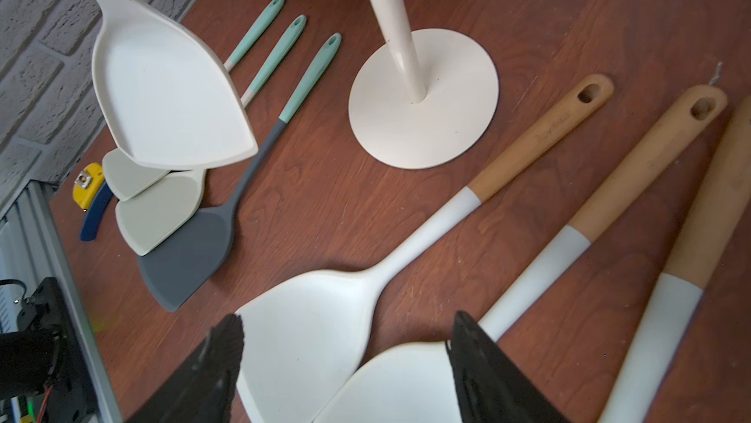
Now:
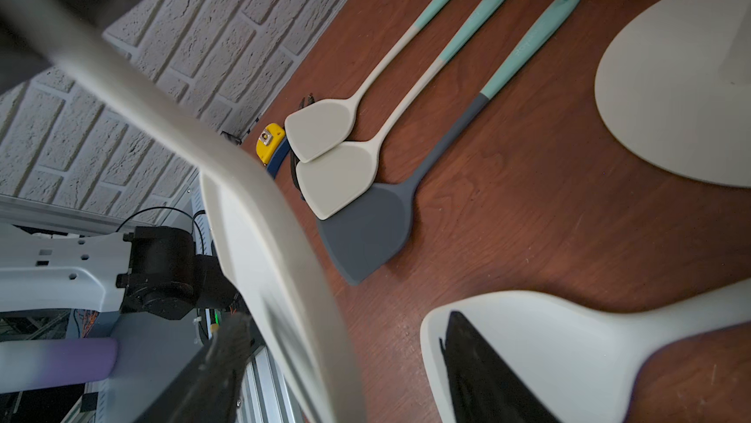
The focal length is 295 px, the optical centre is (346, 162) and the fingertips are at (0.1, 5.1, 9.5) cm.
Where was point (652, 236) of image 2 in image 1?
[382, 210]
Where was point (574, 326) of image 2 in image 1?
[339, 289]
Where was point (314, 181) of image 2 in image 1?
[134, 219]
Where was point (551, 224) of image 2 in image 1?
[330, 215]
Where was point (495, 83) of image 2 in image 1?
[289, 110]
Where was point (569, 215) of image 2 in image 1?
[339, 206]
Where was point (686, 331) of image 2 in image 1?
[395, 271]
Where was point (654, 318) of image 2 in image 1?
[380, 267]
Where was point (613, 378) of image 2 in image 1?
[359, 319]
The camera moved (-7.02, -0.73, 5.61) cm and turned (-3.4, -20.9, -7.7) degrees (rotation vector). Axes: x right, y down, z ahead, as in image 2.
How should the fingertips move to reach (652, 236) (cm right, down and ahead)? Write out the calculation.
Match in image 1: (382, 210)
Lens distortion: small
With the camera's turn undone = (382, 210) rotated by (3.4, 20.9, 7.7) degrees = (494, 209)
Parallax in x = 494 - 652 = -158 px
Pixels from centre = 494 - 346 = 148 px
Depth = (focal length * move right - pixels from centre * move ahead) / parallax = (295 * (-7.02) - 148 * 5.61) / (-158) = (-2070.9 - 830.28) / (-158) = -2901.18 / (-158) = 18.4 cm
Right of the camera: about 19.2 cm
Down from the camera: about 4.3 cm
From the fingertips = (right, down, depth) - fingertips = (19.2, 4.3, 18.4) - (0.1, 5.1, 9.5) = (19.1, -0.8, 8.9) cm
Between the fingers? no
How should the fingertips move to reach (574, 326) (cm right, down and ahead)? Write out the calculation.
Match in image 1: (339, 289)
Lens distortion: small
With the camera's turn undone = (339, 289) rotated by (3.4, 20.9, 7.7) degrees = (432, 280)
Parallax in x = 432 - 574 = -142 px
Pixels from centre = 432 - 346 = 86 px
Depth = (focal length * move right - pixels from centre * move ahead) / parallax = (295 * (-7.02) - 86 * 5.61) / (-142) = (-2070.9 - 482.46) / (-142) = -2553.36 / (-142) = 18.0 cm
Right of the camera: about 14.0 cm
Down from the camera: about 9.3 cm
From the fingertips = (right, down, depth) - fingertips = (14.0, 9.3, 18.0) - (0.1, 5.1, 9.5) = (13.9, 4.2, 8.5) cm
Between the fingers? no
